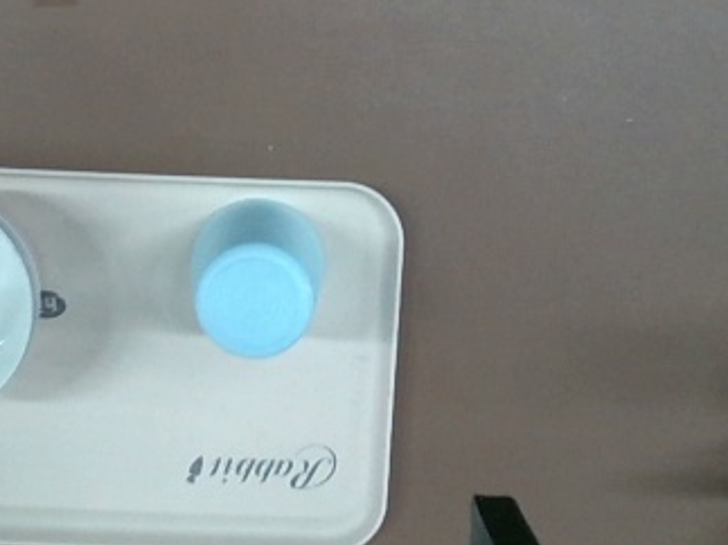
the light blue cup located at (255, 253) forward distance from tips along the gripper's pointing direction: 24.4 cm
